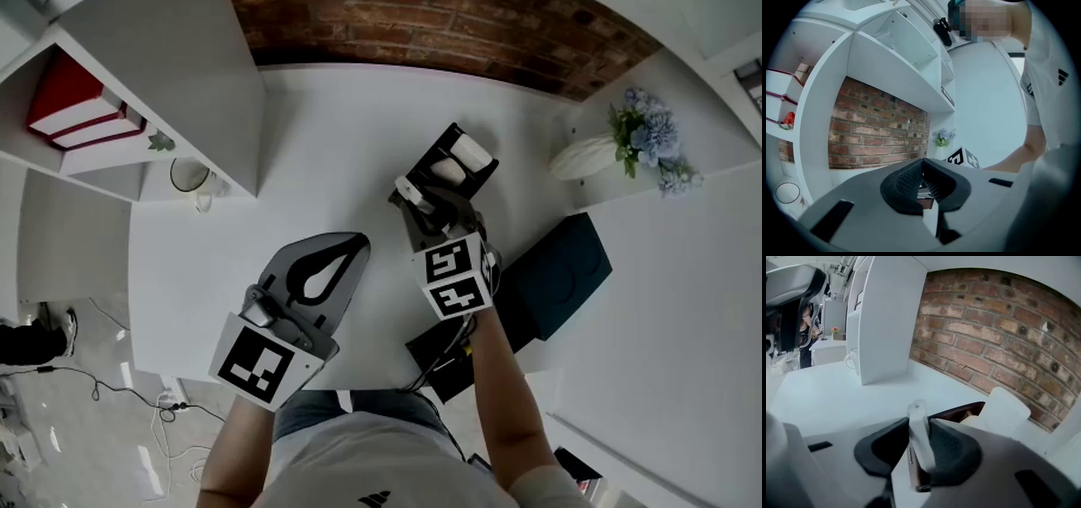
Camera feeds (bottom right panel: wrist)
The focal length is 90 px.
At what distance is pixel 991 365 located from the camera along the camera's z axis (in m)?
0.292

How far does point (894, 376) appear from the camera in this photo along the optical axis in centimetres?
40.8

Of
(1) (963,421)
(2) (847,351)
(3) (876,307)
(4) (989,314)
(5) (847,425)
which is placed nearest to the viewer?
(1) (963,421)

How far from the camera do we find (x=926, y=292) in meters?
0.339

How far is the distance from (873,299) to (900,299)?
0.103 metres

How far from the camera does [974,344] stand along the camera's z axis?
30.8 cm

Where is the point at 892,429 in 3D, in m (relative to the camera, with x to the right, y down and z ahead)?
(-0.027, 0.042, 0.073)

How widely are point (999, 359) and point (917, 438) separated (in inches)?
14.19

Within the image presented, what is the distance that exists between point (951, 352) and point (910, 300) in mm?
272

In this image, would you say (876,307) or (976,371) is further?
(976,371)

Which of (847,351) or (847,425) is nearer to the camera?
(847,425)

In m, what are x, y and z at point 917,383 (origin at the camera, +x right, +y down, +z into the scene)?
(-0.024, 0.007, 0.401)

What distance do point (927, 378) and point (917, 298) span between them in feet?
1.126

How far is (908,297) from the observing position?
0.252 metres

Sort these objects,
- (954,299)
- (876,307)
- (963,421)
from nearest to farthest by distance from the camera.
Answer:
1. (963,421)
2. (876,307)
3. (954,299)

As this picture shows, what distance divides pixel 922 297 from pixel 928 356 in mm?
322

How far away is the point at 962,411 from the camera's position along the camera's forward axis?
0.144 meters

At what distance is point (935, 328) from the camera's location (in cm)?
38.4

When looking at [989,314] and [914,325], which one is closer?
[989,314]

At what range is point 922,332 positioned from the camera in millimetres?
432

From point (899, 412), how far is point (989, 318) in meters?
0.441

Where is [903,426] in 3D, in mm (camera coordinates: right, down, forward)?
(-20, 47, 89)

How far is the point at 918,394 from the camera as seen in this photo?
13.24 inches
